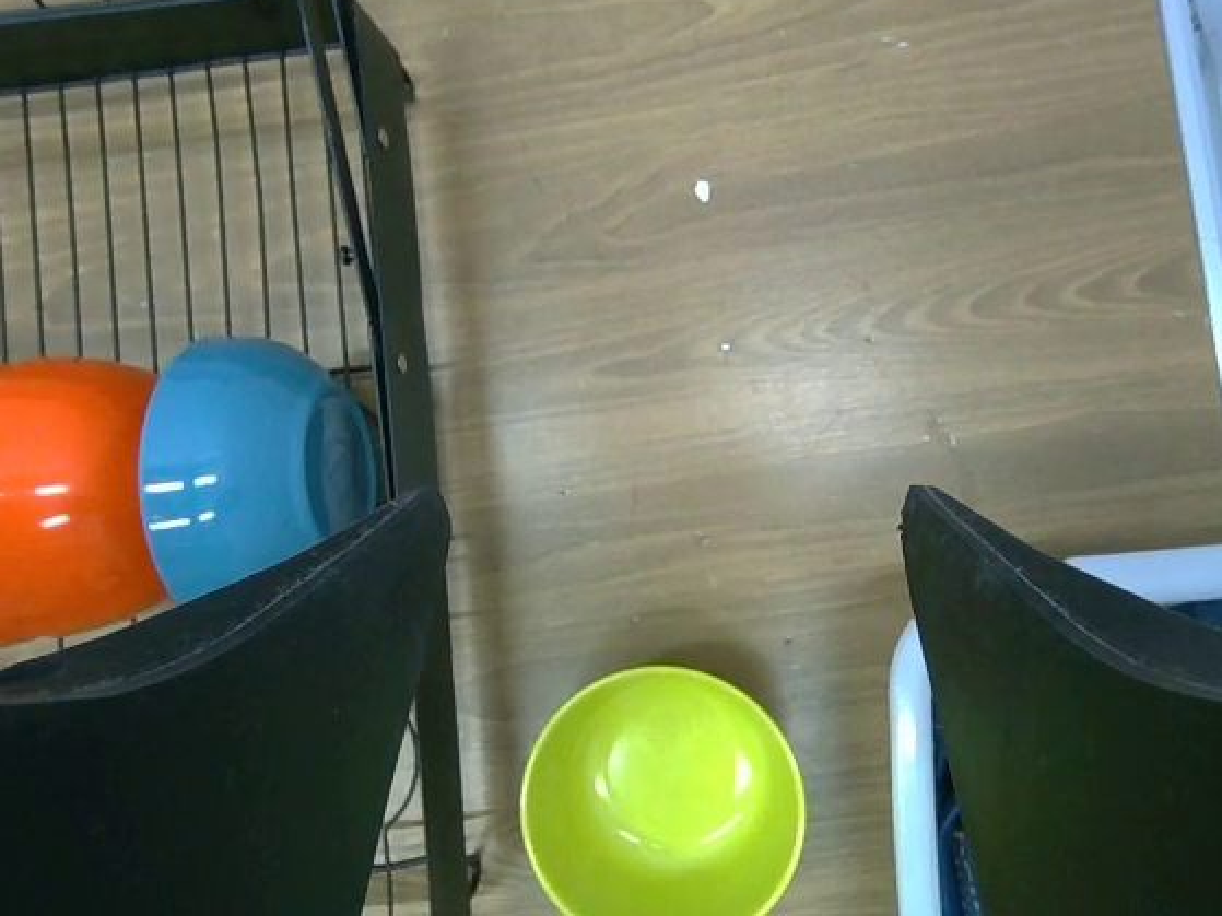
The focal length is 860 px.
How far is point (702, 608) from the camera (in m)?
0.392
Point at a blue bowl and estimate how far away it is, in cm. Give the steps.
Position in the image: (259, 466)
Edge pixels: (141, 494), (356, 400)
Span in pixels = √((356 − 141)² + (494 − 400)²) = 235 px
Physical span ≈ 8.7 cm
Distance = focal length × physical span ÷ span in pixels = 860 × 8.7 ÷ 235 = 31.8 cm
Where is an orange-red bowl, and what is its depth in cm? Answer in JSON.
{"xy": [75, 556], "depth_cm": 30.1}
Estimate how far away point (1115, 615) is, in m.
0.087
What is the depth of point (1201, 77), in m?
0.429
